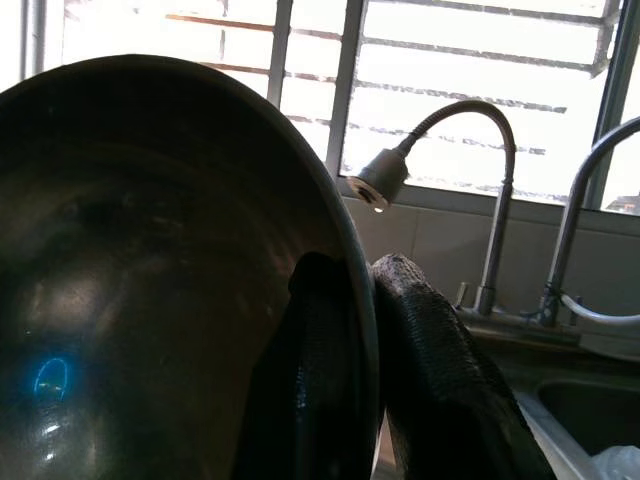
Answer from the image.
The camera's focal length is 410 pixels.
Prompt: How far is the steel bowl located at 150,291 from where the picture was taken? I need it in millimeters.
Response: 133 mm, roughly.

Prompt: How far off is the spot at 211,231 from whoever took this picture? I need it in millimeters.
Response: About 127 mm from the camera.

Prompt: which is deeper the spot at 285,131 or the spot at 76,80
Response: The spot at 76,80 is further.

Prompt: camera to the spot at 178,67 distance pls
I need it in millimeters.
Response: That's 92 mm.

